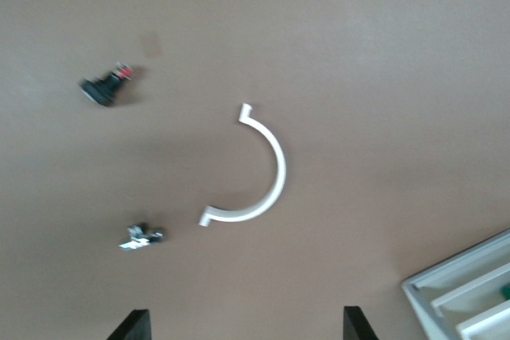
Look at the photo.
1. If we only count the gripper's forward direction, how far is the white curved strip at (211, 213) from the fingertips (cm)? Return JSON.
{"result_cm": 33.5}
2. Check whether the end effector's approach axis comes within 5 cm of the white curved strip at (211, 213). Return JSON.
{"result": false}
